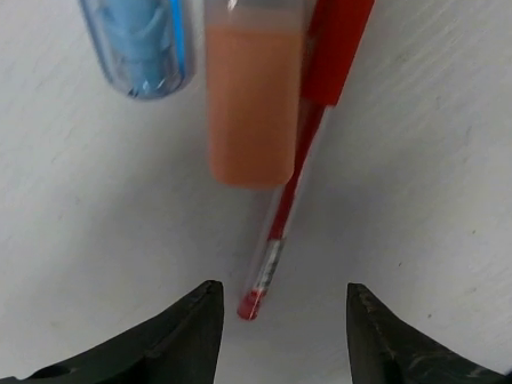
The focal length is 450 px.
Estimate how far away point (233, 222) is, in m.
0.152
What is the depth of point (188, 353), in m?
0.104
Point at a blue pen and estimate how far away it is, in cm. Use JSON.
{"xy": [133, 4], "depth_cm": 10.3}
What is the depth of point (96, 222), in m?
0.147
